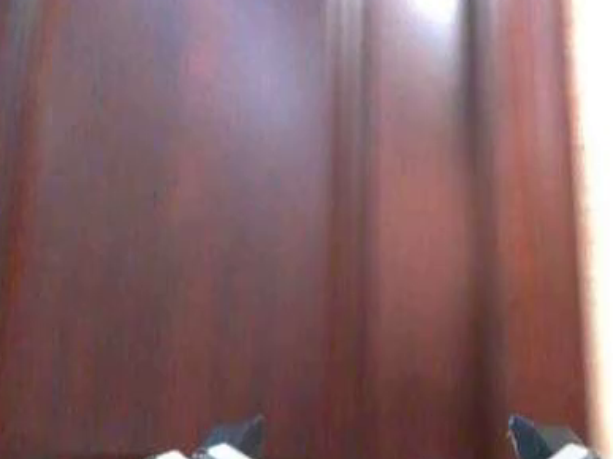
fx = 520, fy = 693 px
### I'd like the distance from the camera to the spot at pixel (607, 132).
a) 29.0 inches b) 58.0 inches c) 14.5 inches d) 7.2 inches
c) 14.5 inches

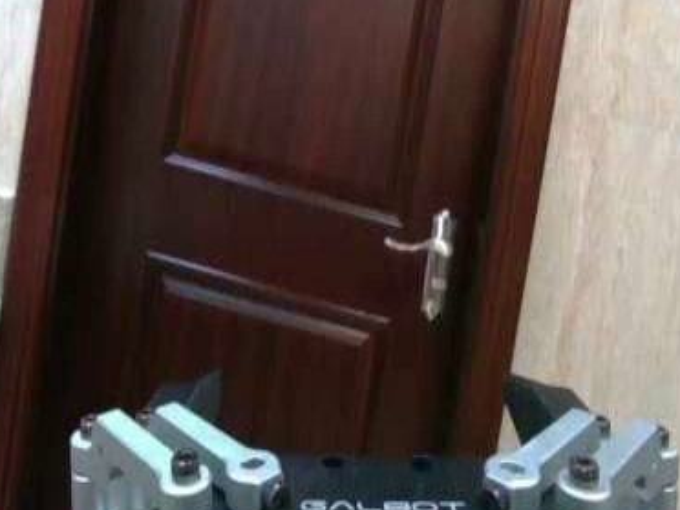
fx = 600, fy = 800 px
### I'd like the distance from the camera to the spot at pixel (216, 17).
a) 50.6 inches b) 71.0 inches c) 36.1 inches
c) 36.1 inches

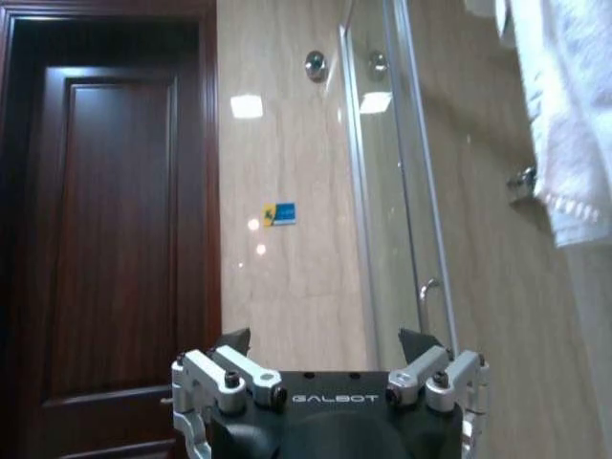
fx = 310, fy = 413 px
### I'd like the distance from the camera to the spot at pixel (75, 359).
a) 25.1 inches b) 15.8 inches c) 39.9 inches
c) 39.9 inches

